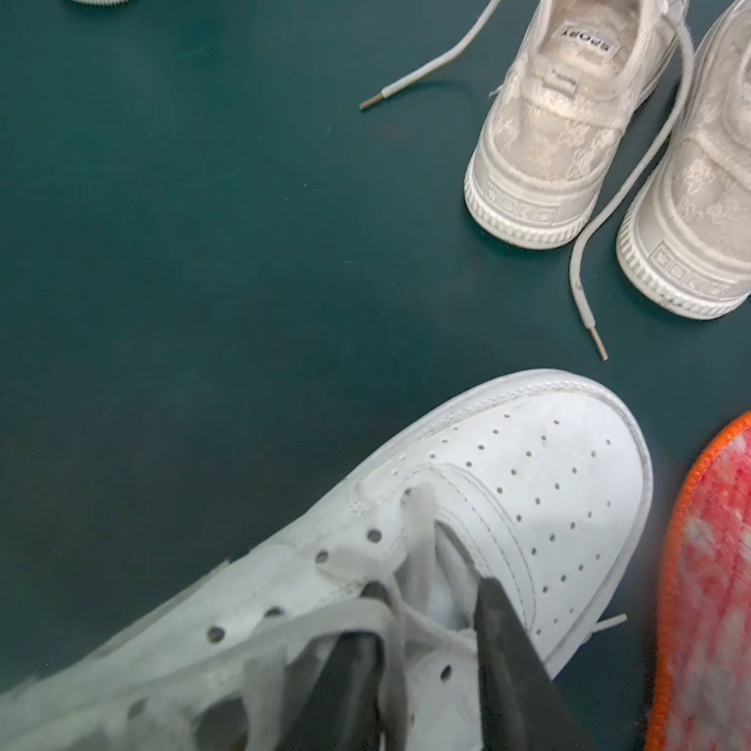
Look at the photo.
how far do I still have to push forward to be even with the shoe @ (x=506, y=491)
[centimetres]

~4.7 cm.

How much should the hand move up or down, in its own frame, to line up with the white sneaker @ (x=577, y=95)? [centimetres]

10.7 cm up.

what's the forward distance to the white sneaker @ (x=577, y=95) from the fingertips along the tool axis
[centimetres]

~16.4 cm.

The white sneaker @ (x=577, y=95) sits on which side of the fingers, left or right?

Right.

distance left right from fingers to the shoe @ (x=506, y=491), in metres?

0.024 m to the right.

